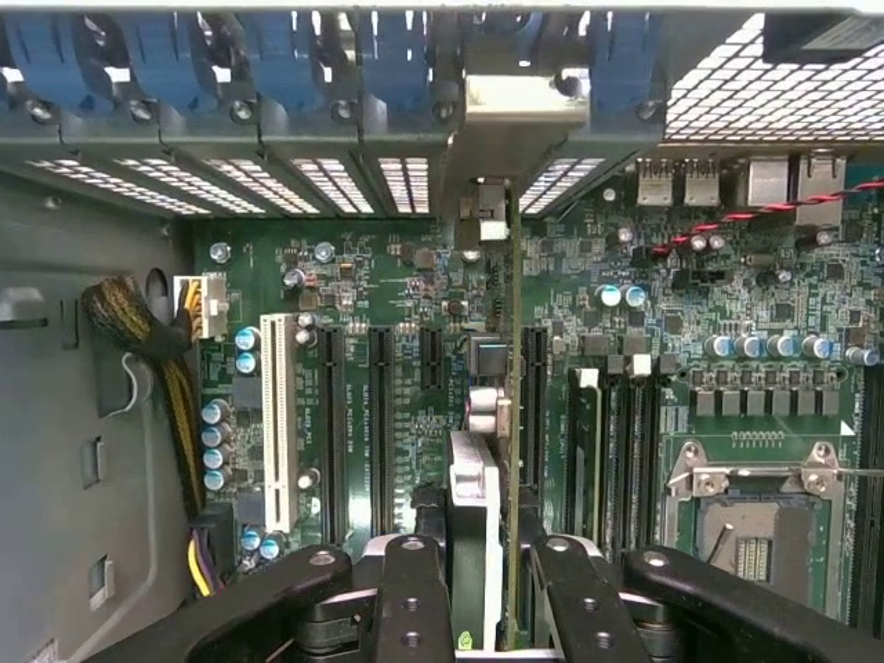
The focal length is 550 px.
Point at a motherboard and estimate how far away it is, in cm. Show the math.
Position in the image: (698, 380)
Edge pixels: (199, 356), (864, 406)
Size in the image = sqrt((864 - 199)^2 + (406 - 356)^2) = 667 px
Real size: about 27.7 cm
Depth = focal length * real size / size in the image = 550 * 27.7 / 667 = 22.8 cm
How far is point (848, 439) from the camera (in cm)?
22.7
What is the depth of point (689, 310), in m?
0.222
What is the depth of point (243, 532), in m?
0.224
